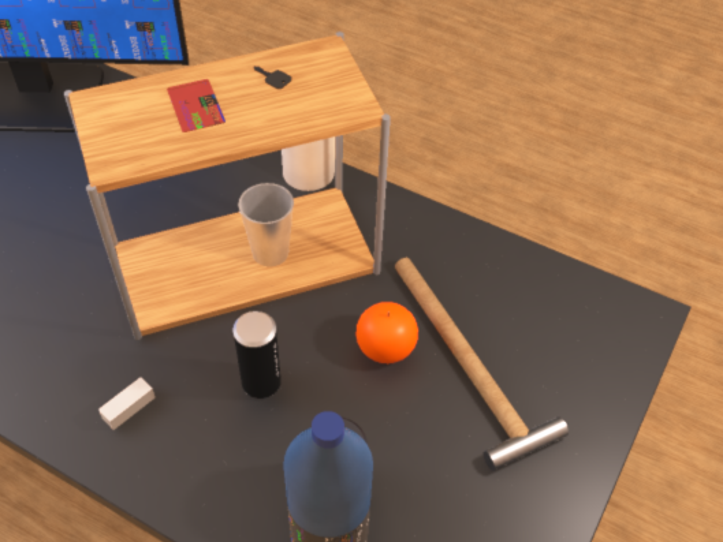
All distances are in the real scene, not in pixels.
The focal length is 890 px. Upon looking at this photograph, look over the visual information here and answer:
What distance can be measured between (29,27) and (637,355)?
106.1 cm

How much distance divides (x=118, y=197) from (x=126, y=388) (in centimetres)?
37.2

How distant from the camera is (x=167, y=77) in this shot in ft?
3.66

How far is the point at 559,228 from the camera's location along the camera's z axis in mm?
2274

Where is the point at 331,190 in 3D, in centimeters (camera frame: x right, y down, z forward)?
(-4.8, -12.7, 139.9)

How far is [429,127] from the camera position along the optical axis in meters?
2.50

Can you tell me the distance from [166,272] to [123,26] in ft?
1.39

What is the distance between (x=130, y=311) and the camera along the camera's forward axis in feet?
3.86

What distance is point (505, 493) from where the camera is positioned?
1104mm

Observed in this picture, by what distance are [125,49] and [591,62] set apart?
1659mm

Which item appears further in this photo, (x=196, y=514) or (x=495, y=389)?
(x=495, y=389)

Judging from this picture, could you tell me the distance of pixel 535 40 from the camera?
108.09 inches

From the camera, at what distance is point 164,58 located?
1.46 m

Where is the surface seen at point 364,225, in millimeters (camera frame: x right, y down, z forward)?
(4, -69, 1370)

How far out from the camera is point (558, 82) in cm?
262.5

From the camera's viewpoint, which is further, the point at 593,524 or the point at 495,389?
the point at 495,389

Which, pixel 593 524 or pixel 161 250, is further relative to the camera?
pixel 161 250
